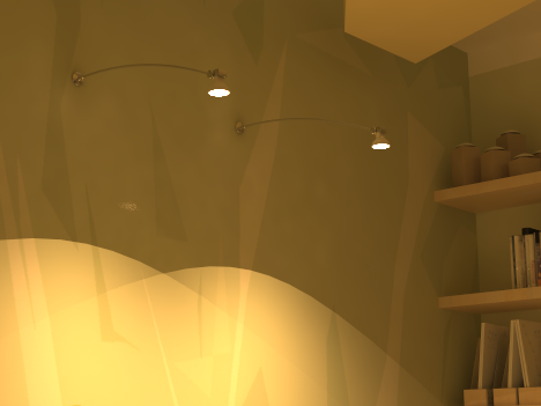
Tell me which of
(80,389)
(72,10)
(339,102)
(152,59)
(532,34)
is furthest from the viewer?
(532,34)

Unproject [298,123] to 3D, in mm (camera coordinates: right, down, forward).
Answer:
(90, -256, 3335)

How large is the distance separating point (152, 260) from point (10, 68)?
2.07 feet

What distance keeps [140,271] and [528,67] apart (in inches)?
79.9

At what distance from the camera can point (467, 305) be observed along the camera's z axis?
3.74m

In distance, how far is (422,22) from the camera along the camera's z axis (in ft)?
10.8

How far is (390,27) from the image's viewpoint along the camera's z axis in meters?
3.32

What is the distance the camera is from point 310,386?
10.4ft

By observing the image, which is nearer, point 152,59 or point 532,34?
point 152,59

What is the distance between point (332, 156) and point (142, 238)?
0.93m

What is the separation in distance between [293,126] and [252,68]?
0.79ft

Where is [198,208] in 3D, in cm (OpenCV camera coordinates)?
(-21, 2, 292)

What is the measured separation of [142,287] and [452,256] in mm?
1595

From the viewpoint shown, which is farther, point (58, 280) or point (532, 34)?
point (532, 34)

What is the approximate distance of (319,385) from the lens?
3206mm

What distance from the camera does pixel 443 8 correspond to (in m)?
3.19

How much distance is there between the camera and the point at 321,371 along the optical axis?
323 centimetres

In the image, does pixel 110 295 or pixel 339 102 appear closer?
pixel 110 295

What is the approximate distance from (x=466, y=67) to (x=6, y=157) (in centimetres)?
233

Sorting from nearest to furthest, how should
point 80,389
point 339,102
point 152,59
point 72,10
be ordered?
point 80,389
point 72,10
point 152,59
point 339,102

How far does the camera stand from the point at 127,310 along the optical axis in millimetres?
2654

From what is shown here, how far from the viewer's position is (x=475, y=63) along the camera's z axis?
422 centimetres

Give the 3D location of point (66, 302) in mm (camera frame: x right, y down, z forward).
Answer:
(-505, 246, 2506)
